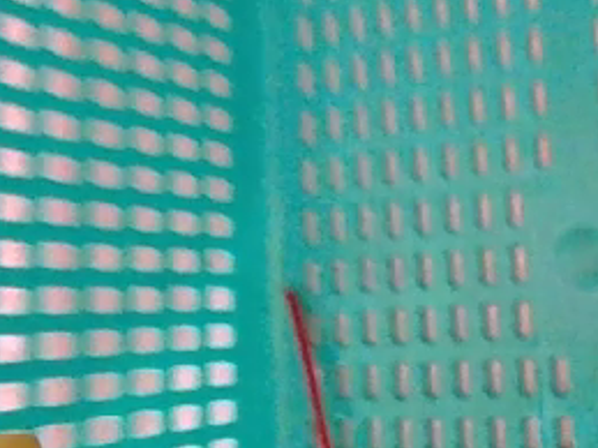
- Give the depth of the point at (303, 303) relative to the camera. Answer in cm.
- 27.3 cm
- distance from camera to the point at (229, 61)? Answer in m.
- 0.277 m
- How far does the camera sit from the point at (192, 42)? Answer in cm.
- 26.7 cm
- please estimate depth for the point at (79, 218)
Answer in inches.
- 9.1 in
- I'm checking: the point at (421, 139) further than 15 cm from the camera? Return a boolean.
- true
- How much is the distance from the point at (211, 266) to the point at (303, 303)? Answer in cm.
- 3.0 cm
